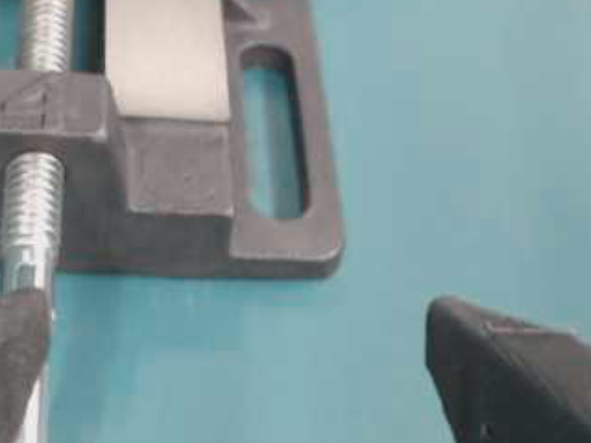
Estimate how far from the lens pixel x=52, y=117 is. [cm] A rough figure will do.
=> Roughly 26 cm
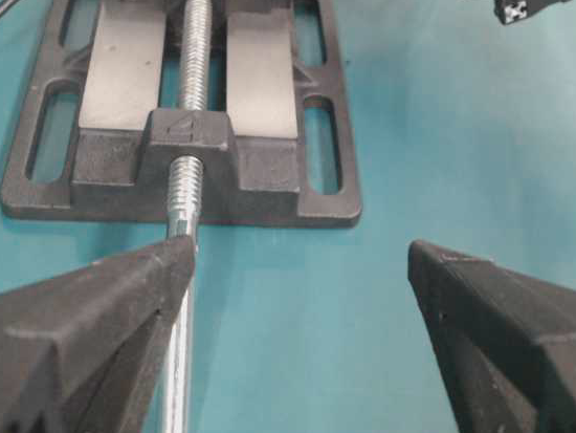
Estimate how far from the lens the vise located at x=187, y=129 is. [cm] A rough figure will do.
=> Roughly 26 cm
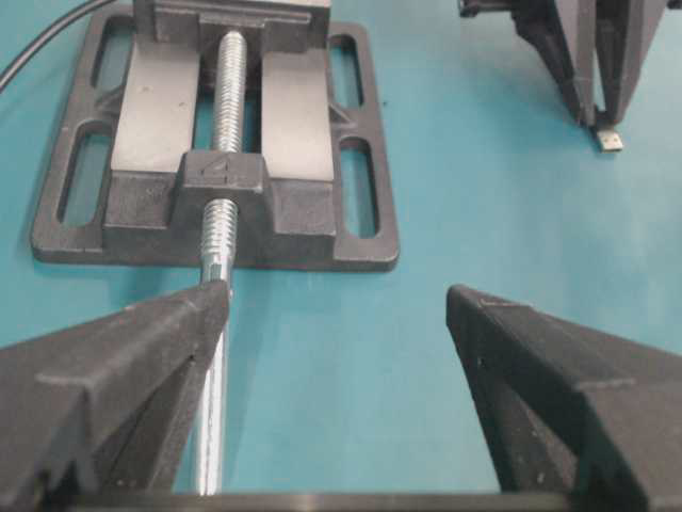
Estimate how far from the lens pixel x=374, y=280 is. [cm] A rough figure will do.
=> Roughly 30 cm
